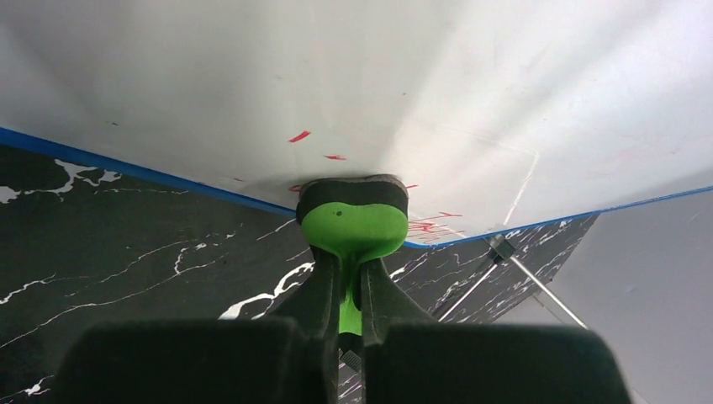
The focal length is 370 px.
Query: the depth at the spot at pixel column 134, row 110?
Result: 7.9cm
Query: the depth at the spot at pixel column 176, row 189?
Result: 14.1cm
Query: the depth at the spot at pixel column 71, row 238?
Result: 12.8cm
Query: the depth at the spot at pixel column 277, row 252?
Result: 19.8cm
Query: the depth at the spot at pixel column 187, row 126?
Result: 8.7cm
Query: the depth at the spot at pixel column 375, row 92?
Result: 8.4cm
